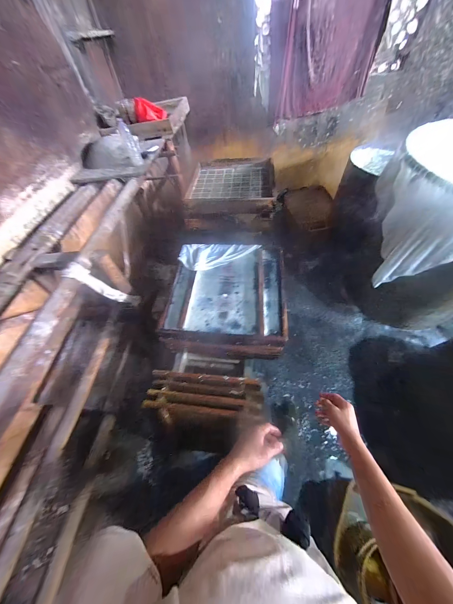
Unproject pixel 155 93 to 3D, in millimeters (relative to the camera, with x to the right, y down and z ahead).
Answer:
(-585, -1709, 1689)

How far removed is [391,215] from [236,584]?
1372 mm

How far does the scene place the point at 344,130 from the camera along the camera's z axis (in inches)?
70.13

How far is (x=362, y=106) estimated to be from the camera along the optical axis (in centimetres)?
166.5

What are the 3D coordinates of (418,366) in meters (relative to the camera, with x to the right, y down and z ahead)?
(1.080, 0.362, 1.159)

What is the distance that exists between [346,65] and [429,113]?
81.1 centimetres

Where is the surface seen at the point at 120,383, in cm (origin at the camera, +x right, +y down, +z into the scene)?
(-60.2, 46.4, 117.8)

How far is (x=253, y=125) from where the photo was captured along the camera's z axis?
1.797 meters

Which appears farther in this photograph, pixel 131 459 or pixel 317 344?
pixel 317 344

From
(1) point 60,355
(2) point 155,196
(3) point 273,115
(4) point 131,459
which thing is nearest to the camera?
(4) point 131,459

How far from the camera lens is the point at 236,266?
3.568 ft

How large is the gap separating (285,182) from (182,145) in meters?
1.098

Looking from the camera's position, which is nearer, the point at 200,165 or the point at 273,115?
the point at 200,165

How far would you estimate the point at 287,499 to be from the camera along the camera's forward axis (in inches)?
40.23

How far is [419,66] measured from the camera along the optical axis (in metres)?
1.469

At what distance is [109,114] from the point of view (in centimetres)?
142.5

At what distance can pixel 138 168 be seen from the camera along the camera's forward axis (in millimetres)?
1250

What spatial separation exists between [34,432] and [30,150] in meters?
1.479

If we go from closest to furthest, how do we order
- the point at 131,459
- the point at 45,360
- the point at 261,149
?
the point at 45,360 → the point at 131,459 → the point at 261,149

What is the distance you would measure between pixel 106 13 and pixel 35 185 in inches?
50.96

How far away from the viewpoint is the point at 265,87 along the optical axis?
1620 mm

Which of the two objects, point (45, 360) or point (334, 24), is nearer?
point (45, 360)

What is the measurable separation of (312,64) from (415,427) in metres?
2.499
